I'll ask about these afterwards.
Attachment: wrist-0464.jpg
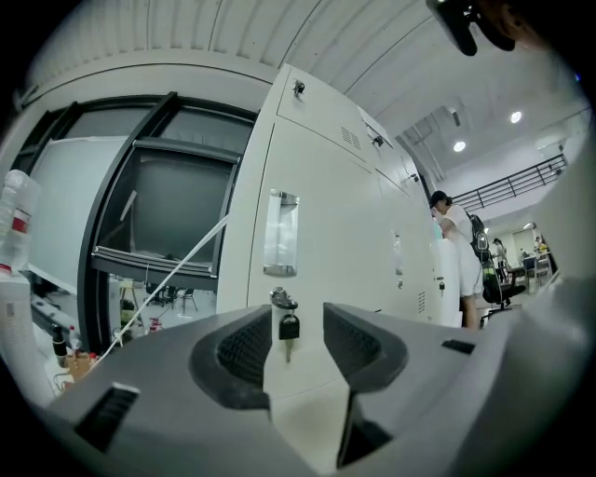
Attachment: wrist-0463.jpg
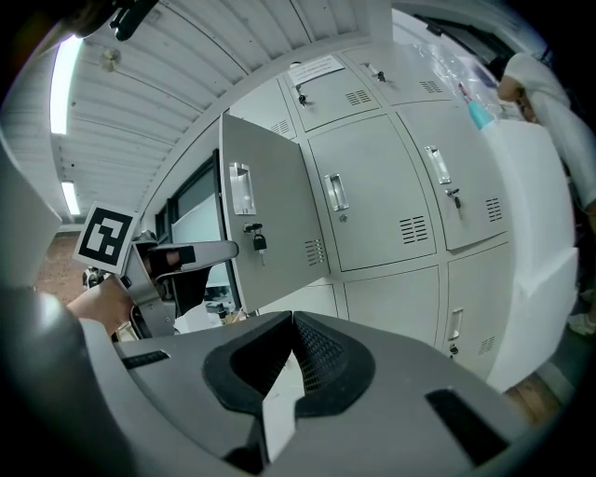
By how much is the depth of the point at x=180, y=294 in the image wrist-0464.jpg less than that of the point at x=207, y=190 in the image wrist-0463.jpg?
113.6 centimeters
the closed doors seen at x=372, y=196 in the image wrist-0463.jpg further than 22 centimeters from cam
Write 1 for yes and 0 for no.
1
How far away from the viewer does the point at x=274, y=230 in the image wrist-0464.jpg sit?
16.8 centimeters
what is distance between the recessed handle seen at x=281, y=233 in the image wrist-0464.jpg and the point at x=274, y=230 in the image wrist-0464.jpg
0.9 centimeters
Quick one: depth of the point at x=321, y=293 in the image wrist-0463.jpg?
39.6 centimeters
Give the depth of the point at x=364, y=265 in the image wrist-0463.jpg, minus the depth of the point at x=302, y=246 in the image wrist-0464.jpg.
16.6 centimeters
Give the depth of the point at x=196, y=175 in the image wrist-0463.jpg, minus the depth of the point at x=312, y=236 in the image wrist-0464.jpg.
166.4 centimeters
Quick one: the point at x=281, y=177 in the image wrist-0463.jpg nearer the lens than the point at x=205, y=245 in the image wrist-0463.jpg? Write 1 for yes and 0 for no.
0
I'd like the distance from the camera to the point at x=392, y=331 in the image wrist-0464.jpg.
5.2 centimeters
